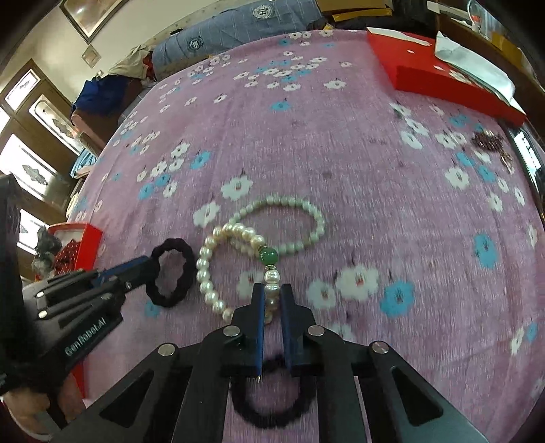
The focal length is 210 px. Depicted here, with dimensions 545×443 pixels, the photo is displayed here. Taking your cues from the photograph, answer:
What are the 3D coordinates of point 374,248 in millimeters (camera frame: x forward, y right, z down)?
(122, 67, 8)

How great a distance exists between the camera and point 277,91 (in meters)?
0.220

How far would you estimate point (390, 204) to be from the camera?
128 mm

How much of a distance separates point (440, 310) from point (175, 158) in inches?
11.61

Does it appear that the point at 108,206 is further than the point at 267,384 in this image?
Yes

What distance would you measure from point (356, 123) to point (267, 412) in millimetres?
243

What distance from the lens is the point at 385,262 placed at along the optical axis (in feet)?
0.383

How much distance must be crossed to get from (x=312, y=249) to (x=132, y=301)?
0.566 ft

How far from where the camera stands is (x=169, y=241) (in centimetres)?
16.6

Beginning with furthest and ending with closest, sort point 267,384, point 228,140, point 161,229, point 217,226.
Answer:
point 228,140
point 161,229
point 217,226
point 267,384

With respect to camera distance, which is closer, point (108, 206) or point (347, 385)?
point (347, 385)

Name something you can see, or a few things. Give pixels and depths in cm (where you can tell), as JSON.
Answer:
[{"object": "smaller white bead bracelet", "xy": [307, 211]}, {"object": "green bead", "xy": [268, 256], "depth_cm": 13.6}, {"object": "big-pearl bracelet", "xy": [204, 270]}]

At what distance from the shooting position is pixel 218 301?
0.451 feet

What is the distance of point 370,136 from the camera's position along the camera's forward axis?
15.4 centimetres

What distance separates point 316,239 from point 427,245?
0.079 m

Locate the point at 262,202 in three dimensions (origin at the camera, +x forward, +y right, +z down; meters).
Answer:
(0.159, -0.005, -0.025)

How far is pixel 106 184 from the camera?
278mm

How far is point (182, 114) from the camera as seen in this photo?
0.275 m
